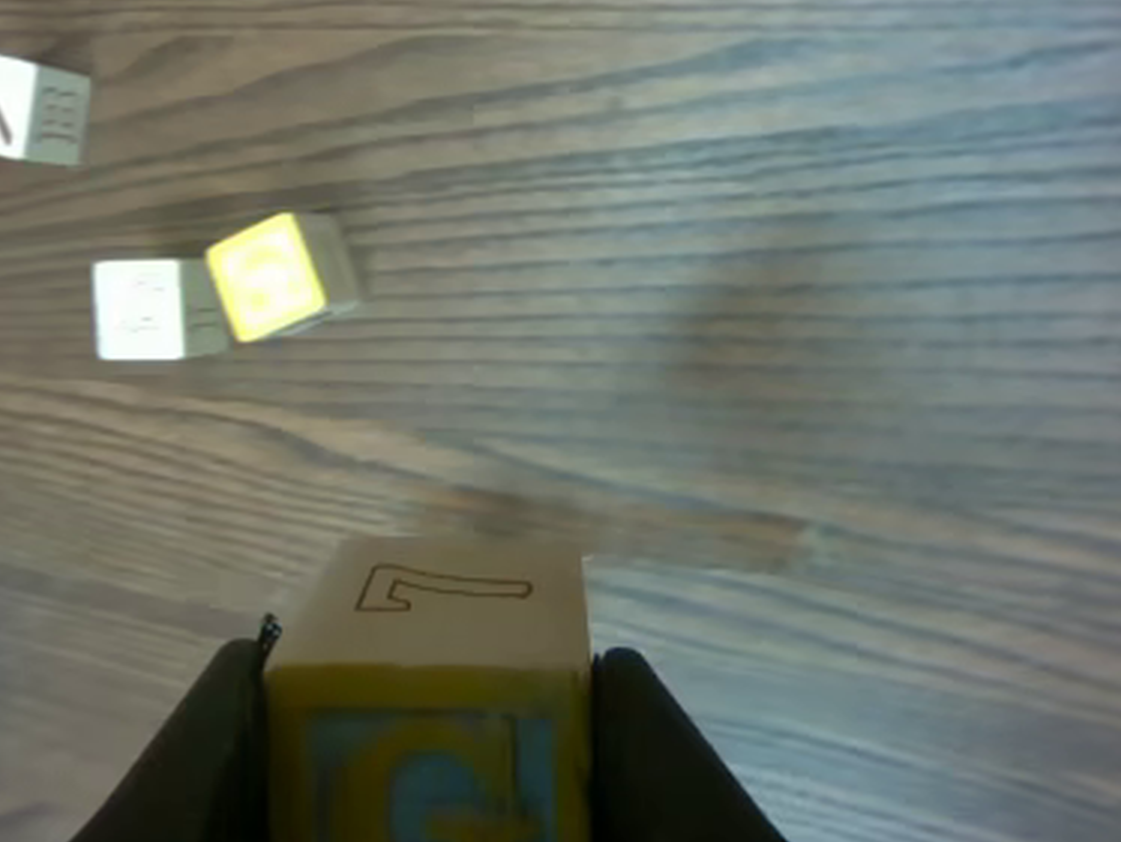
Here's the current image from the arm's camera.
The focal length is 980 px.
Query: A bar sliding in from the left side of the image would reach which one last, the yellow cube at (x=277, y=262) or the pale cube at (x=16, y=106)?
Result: the yellow cube
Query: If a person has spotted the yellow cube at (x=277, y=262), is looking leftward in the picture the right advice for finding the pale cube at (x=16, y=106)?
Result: yes
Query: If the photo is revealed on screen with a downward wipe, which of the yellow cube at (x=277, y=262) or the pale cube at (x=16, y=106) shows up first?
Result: the pale cube
